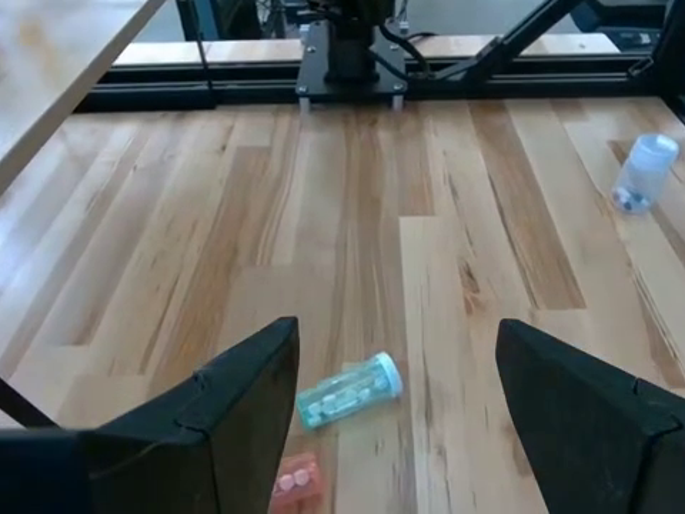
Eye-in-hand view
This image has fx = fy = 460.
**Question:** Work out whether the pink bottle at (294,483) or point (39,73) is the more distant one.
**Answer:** Point (39,73)

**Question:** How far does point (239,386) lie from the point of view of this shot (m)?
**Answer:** 0.071 meters

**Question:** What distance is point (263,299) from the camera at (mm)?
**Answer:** 347 millimeters

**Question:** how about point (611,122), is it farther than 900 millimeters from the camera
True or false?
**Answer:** False

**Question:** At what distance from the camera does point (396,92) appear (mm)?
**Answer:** 509 millimeters

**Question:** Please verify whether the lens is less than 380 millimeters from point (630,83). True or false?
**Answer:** False

